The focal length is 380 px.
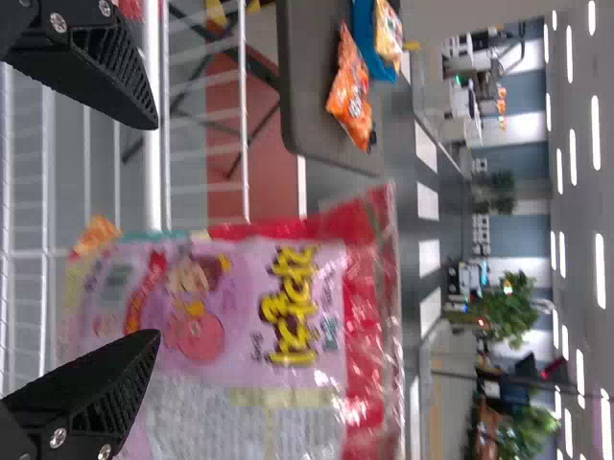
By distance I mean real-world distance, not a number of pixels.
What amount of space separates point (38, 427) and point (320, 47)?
108.8 centimetres

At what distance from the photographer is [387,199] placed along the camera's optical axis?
0.210 metres

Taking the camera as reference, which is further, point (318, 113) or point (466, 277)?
point (466, 277)

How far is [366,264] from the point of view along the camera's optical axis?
0.674ft

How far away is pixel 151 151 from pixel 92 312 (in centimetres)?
15.1

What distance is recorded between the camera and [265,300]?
0.196 metres

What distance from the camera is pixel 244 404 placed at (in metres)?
0.189

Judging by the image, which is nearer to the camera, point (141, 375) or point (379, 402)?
point (141, 375)

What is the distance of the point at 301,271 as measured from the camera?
0.196 metres

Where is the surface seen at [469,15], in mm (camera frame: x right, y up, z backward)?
(693, 932, -1639)

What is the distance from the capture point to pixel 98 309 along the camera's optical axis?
21.6 centimetres

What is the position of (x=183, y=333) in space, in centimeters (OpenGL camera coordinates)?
(-6.8, -5.6, -20.1)

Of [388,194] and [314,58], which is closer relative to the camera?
[388,194]

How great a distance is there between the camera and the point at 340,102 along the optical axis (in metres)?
1.037

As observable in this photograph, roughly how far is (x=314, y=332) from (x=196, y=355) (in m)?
0.063

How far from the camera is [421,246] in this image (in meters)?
5.453

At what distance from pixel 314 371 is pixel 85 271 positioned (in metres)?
0.148

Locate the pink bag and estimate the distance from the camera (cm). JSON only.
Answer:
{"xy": [241, 316], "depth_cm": 19.6}
